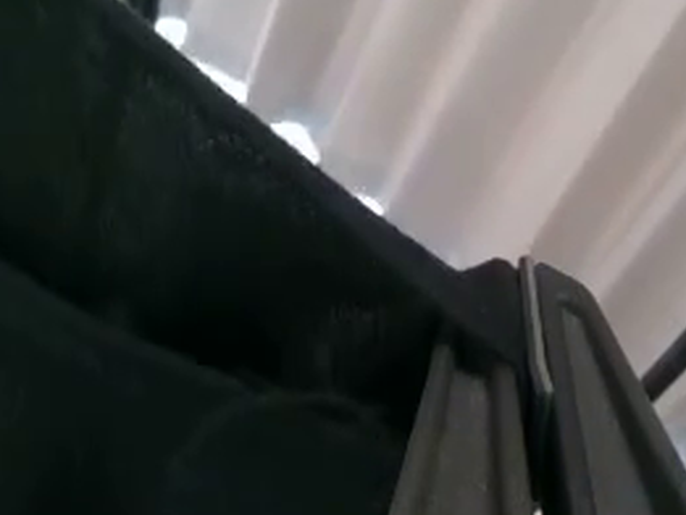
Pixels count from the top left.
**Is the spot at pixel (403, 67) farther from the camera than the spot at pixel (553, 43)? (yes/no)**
yes

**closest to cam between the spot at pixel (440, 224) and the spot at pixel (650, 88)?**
The spot at pixel (650, 88) sits closer.

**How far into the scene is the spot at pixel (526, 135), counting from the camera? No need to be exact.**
Around 5ft.

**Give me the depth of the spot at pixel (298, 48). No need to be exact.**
Close to 5ft.

